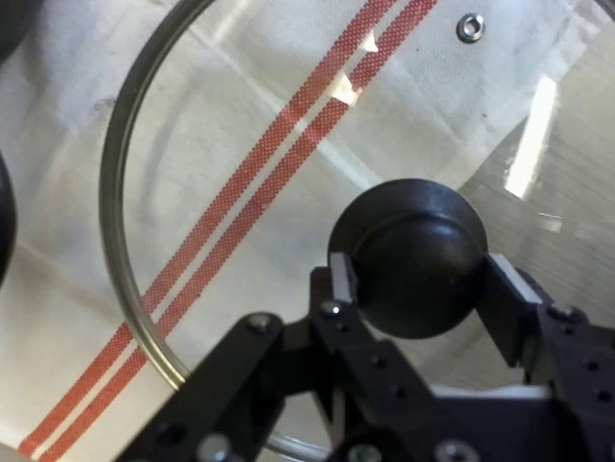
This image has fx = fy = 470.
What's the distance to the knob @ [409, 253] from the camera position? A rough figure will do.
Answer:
The knob @ [409, 253] sits about 0.16 m away.
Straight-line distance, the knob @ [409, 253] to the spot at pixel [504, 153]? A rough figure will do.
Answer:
Straight line: 0.11 m.
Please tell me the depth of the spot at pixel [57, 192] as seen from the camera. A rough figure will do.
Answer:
Looks like 0.25 m.
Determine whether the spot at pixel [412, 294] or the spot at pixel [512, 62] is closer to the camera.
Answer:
I'd say the spot at pixel [412, 294].
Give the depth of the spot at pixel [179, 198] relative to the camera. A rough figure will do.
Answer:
0.25 m or so.
